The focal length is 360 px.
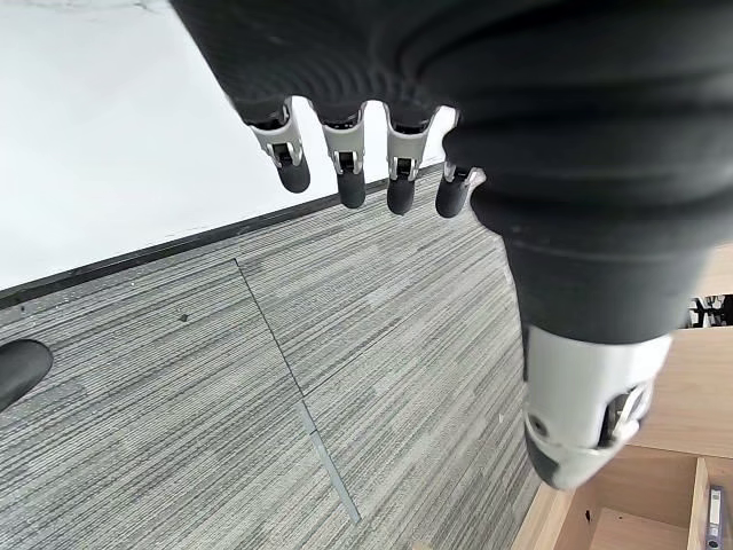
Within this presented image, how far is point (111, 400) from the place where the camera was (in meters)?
0.515

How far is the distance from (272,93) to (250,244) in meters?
0.637

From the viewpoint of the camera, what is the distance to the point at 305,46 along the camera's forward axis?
0.219 feet

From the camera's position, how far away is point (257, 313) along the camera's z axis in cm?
67.5

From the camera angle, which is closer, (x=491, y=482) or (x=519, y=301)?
(x=519, y=301)

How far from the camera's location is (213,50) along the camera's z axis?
72 millimetres

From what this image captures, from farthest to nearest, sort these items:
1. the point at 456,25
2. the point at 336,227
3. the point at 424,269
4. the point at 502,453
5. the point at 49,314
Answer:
1. the point at 502,453
2. the point at 424,269
3. the point at 336,227
4. the point at 49,314
5. the point at 456,25

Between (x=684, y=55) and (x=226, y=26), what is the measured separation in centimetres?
7.0

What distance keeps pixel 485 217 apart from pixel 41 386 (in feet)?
2.033

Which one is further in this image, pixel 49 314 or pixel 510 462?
pixel 510 462

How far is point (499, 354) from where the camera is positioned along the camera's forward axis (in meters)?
1.272

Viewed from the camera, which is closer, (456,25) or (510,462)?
(456,25)

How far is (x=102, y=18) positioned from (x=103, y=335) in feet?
1.392

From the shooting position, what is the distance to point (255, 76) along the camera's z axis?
7.8cm

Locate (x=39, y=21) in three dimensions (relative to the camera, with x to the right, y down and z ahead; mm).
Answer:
(-212, -173, 222)

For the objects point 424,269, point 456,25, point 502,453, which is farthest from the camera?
point 502,453

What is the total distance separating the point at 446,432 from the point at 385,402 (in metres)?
0.258

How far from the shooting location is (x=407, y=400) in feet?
2.993

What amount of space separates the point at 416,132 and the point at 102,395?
582 mm

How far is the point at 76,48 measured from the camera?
0.240 meters

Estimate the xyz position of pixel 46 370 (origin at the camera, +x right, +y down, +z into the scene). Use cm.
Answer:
(-42.8, 9.9, 46.9)

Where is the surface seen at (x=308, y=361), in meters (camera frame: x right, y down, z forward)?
(-0.135, 0.136, 0.733)

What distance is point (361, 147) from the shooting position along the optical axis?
0.162 m
